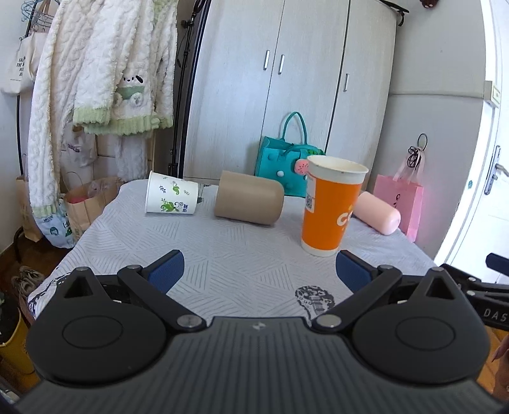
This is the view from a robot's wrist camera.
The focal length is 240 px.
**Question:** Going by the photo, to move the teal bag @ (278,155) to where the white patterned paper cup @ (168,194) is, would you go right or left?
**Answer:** Left

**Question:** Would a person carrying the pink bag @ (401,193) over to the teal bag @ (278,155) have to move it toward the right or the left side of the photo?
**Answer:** Left

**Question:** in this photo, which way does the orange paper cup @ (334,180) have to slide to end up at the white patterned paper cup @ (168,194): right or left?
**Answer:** Left

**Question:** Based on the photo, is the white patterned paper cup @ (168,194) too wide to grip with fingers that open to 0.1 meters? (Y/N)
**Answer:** N

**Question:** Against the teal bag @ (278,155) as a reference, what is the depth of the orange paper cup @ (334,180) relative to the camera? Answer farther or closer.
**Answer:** Closer

